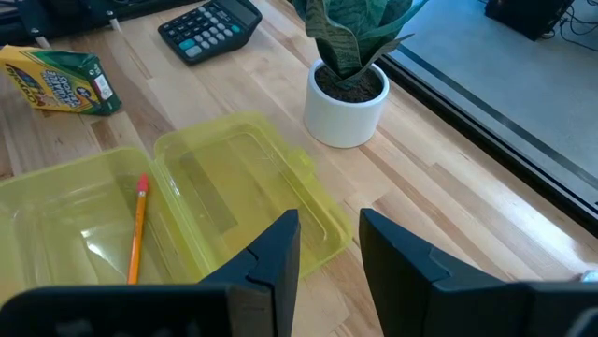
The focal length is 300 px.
Estimate the camera's range to pixel (x=148, y=82). Answer in inches. Digits only.
=> 17.2
Where along the depth axis is pixel (x=96, y=245), counting from the camera? Answer in inches. Digits only.
=> 11.5
What is the distance between the camera and pixel (x=549, y=48)? Answer in inches. Digits only.
=> 92.5
